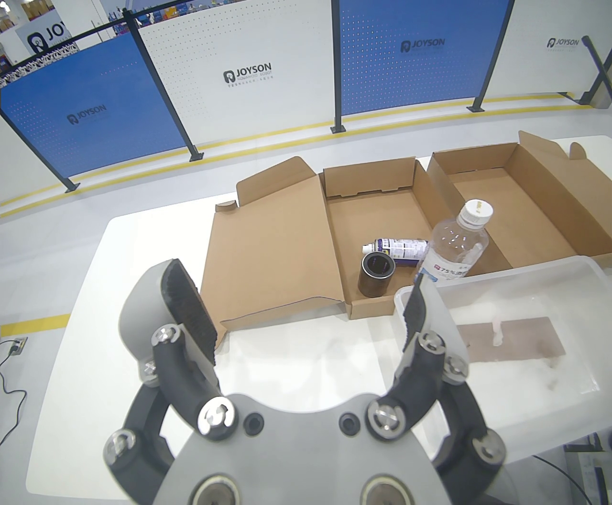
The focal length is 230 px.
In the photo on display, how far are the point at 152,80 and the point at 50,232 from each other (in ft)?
5.433

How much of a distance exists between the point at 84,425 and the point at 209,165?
229.7 centimetres

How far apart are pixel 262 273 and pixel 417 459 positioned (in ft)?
1.252

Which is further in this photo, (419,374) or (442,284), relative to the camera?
(442,284)

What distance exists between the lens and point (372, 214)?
1.651 ft

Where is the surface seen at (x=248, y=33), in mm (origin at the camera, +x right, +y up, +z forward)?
(-405, 1726, 1627)

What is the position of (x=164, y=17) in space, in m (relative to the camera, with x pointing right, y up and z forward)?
(-0.986, 1.752, 1.475)

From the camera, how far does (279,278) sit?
0.400m

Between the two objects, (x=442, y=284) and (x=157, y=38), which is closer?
(x=442, y=284)

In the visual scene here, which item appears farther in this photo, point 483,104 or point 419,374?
point 483,104

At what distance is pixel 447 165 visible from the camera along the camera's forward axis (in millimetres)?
523

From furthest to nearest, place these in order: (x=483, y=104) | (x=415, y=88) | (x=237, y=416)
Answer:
(x=483, y=104) → (x=415, y=88) → (x=237, y=416)

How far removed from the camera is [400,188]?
0.537 meters

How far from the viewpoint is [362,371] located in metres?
0.341

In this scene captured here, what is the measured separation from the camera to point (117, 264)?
0.521 metres

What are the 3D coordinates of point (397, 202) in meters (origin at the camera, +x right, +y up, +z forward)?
(0.214, 0.135, 0.514)

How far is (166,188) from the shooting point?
2.097 meters

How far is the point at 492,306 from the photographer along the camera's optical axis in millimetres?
365

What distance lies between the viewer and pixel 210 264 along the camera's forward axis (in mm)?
479

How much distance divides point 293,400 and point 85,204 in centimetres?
289.3

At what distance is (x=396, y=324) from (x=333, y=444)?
346 millimetres

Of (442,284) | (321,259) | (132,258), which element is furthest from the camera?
(132,258)

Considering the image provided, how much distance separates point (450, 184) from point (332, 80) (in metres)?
2.090
